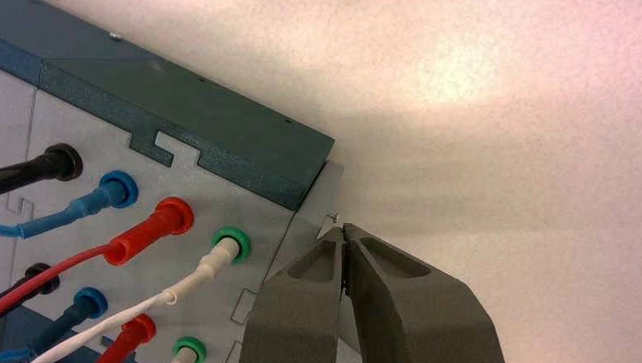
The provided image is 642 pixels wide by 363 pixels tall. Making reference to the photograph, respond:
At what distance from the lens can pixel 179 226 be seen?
124 millimetres

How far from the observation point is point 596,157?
0.179 m

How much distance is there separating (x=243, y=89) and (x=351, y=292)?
12.8 cm

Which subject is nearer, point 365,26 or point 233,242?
point 233,242

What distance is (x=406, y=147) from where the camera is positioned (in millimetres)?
192

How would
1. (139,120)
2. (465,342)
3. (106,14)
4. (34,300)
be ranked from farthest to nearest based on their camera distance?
1. (106,14)
2. (34,300)
3. (139,120)
4. (465,342)

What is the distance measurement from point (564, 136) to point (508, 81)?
41mm

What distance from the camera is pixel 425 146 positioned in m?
0.190

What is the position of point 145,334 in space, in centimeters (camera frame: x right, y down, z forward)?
(-7.0, 6.2, 14.3)

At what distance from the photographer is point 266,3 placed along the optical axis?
0.180m

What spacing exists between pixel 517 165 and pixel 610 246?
0.230 feet

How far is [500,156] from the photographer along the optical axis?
186 mm

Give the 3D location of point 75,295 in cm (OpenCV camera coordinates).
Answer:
(-10.1, 4.7, 14.6)

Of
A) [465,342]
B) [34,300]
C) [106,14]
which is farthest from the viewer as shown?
[106,14]

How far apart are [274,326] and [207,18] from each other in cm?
17.2

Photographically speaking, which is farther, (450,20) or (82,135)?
(450,20)

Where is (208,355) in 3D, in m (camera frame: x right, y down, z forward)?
(-0.046, 0.072, 0.146)

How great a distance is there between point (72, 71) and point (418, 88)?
0.489 feet

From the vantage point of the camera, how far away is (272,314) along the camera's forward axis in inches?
2.84

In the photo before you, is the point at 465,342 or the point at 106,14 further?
the point at 106,14

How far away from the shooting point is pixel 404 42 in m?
0.175

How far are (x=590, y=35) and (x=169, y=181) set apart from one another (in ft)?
0.639

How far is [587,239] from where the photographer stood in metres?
0.193
